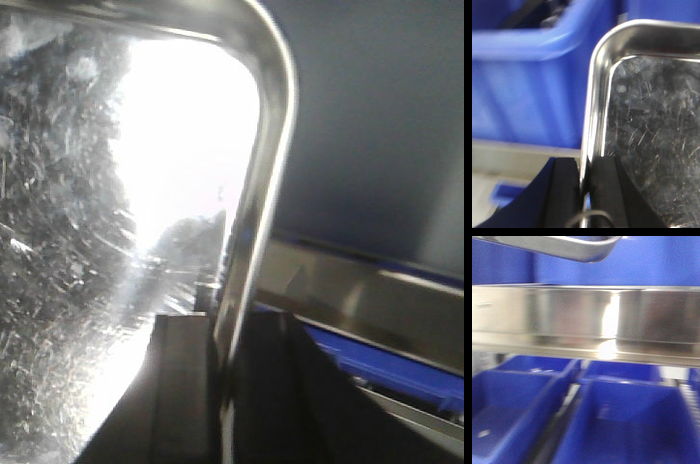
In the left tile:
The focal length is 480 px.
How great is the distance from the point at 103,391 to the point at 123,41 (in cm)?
10.5

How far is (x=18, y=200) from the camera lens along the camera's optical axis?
5.79 inches

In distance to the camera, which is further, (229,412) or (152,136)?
(152,136)

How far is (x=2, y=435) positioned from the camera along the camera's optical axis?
0.523 ft

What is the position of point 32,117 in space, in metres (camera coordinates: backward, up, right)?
(-0.142, 0.034, -0.060)

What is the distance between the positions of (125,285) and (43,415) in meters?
0.052

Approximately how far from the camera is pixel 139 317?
144mm

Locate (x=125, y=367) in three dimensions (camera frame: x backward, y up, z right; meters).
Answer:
(-0.148, -0.041, -0.032)

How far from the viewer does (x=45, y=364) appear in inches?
6.04

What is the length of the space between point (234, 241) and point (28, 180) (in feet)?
0.218

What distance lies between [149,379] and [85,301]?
69 millimetres

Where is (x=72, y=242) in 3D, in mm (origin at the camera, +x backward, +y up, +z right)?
(-145, -3, -48)

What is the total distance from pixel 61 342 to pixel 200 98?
0.282 feet

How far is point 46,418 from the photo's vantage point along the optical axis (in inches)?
6.10

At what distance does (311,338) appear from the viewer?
9.7 centimetres

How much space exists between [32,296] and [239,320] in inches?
3.04

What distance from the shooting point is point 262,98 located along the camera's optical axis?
0.130 metres

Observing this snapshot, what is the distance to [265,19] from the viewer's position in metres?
0.134

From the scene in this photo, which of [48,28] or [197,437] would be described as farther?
[48,28]

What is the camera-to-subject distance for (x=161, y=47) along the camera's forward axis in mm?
134

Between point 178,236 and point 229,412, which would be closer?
point 229,412
